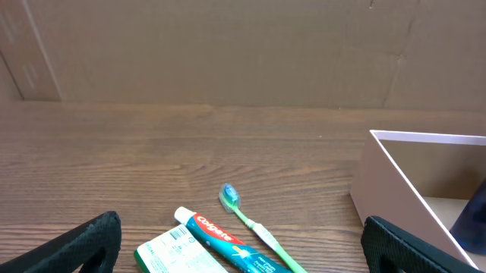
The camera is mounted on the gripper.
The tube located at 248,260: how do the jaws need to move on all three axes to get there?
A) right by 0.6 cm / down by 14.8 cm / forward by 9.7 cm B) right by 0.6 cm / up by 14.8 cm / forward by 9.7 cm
A

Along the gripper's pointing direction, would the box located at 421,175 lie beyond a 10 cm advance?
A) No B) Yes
B

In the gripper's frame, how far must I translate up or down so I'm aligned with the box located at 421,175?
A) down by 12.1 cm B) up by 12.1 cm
A

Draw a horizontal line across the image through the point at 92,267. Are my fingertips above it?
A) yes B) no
A

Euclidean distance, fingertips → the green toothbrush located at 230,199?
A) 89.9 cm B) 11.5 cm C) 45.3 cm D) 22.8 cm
D

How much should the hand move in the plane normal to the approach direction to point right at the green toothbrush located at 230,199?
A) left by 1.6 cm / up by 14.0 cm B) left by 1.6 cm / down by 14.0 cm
B

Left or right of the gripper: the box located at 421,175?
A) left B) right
B

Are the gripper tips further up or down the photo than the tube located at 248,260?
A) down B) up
B

